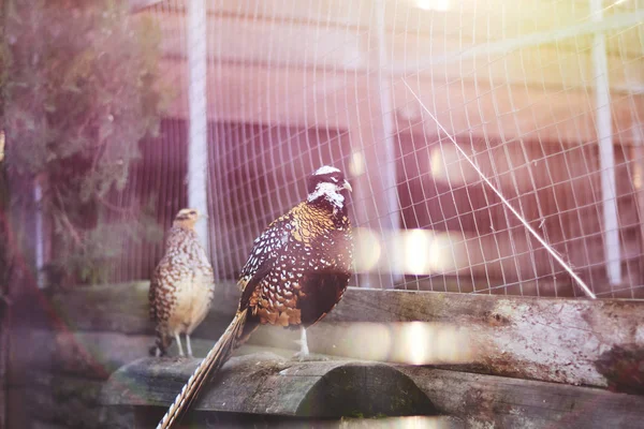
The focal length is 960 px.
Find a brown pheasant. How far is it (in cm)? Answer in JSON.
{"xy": [180, 285], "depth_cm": 232.9}
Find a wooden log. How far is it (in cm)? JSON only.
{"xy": [273, 388], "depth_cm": 193.9}
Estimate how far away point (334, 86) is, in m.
2.01
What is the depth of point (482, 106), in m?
1.80
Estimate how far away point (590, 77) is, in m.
1.70
